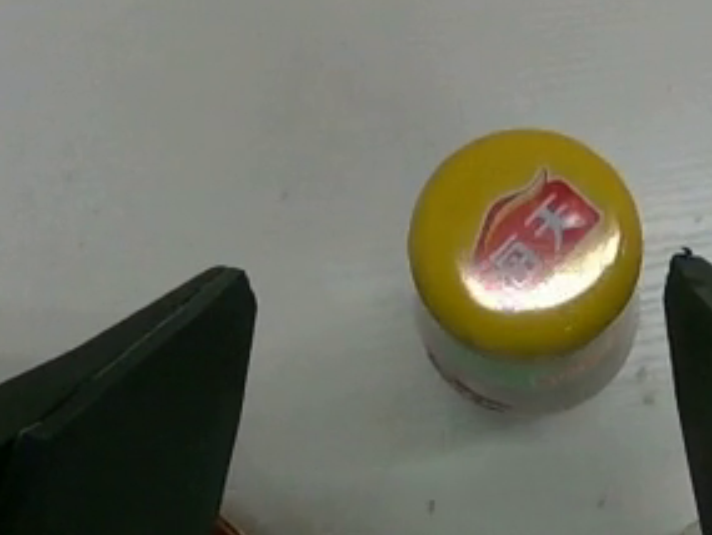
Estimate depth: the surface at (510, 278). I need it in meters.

0.135 m

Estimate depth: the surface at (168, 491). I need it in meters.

0.120 m

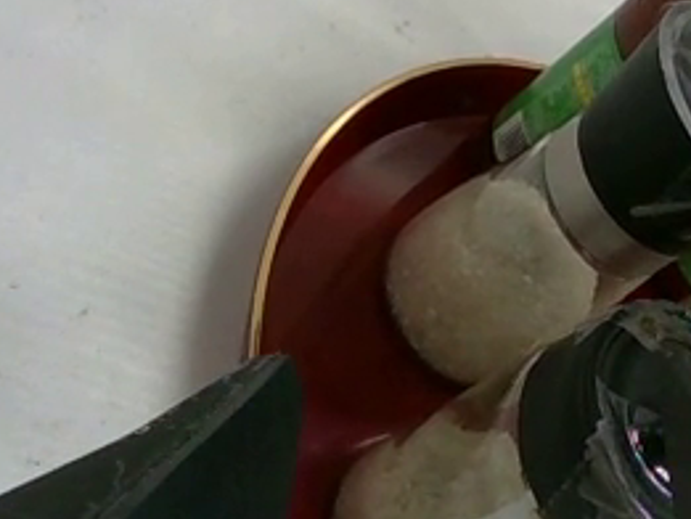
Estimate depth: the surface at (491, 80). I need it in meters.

0.382 m

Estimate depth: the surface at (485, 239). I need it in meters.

0.299 m

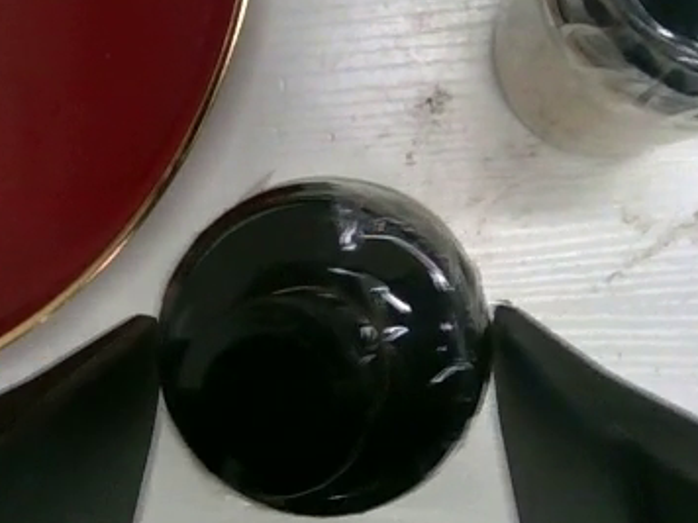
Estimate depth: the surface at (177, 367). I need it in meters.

0.117 m

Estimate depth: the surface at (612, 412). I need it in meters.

0.092 m

